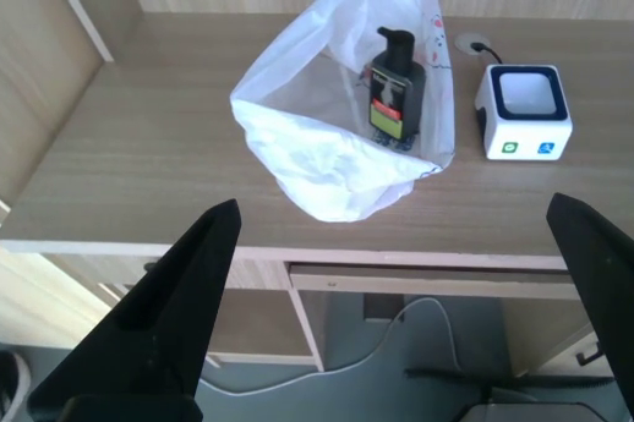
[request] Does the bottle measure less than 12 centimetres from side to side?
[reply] Yes.
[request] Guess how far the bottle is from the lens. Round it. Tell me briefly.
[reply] Roughly 45 centimetres.
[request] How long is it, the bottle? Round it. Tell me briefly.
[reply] 13 centimetres or so.
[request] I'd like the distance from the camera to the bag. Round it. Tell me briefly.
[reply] 39 centimetres from the camera.
